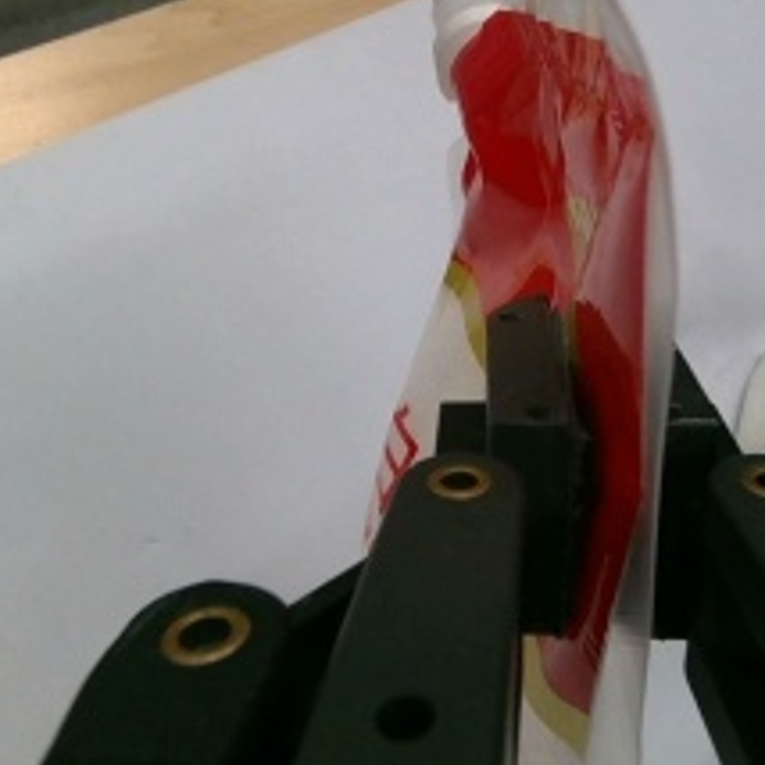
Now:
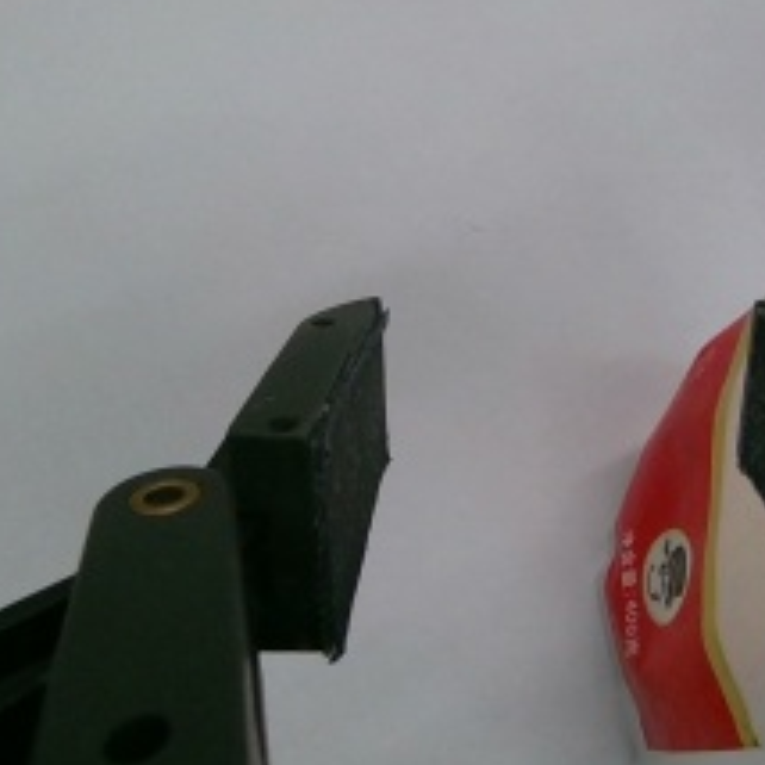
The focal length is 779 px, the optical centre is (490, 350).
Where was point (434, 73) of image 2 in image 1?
[94, 349]
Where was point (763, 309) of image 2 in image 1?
on the gripper
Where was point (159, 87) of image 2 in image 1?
out of view
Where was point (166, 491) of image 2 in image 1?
on the gripper
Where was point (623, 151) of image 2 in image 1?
[322, 384]
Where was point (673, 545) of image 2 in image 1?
out of view
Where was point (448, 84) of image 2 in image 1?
[112, 357]
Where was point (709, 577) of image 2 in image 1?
out of view
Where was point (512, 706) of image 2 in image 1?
out of view
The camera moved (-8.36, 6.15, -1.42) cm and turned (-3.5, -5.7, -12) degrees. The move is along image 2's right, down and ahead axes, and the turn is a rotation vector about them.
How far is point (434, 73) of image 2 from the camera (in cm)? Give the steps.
Same point in image 1: (94, 349)
Lens distortion: small
With the camera's turn undone = (94, 349) rotated by (3.5, 5.7, 12) degrees = (198, 231)
Parallax in x = 198 - 434 = -236 px
Pixels from centre = 198 - 490 = -292 px
Depth = (focal length · move right - pixels from centre · move ahead) / parallax = (779 · (-8.36) - (-292) · (-1.42)) / (-236) = (-6512.44 - 414.64) / (-236) = -6927.08 / (-236) = 29.4 cm
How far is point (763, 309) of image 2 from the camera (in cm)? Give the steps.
Same point in image 1: it moves with the camera, so can't triangulate
Depth ≈ 10.2 cm
